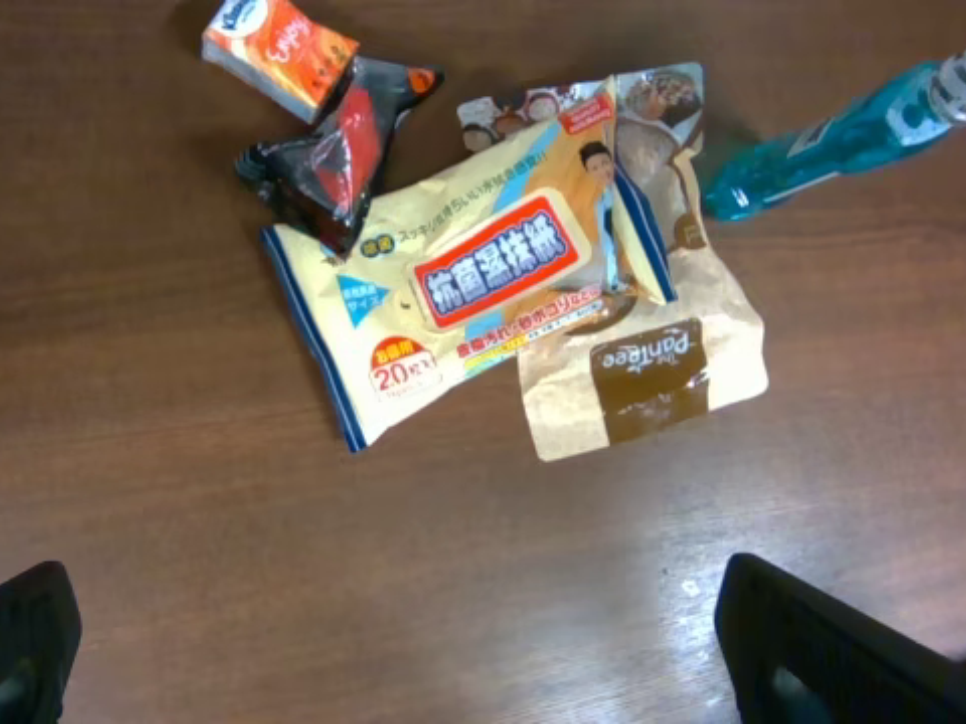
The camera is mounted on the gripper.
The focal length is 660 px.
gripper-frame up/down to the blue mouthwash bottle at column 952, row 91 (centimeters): up by 5
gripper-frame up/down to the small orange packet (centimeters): up by 7
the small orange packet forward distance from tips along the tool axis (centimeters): 33
